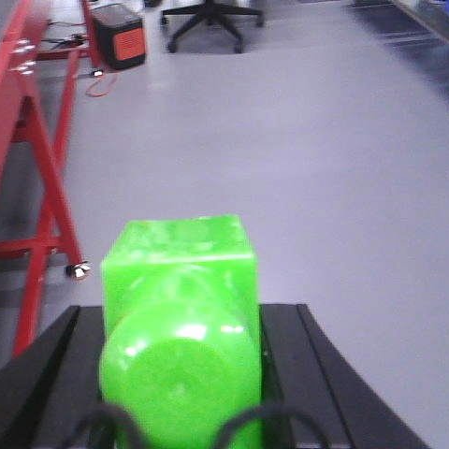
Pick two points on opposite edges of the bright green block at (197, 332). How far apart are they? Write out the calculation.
Physical size ≈ 3.3 cm
Edge pixels: (105, 332), (260, 332)
Size in the image = 260 - 105 = 155 px
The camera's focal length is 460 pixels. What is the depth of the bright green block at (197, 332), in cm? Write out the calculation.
Distance = focal length * physical size / size in the image = 460 * 3.3 / 155 = 9.8 cm
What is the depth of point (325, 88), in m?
2.294
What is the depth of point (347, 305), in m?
1.378
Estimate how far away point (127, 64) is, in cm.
254.3
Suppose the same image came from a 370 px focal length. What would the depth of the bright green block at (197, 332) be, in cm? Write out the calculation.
Distance = focal length * physical size / size in the image = 370 * 3.3 / 155 = 7.9 cm
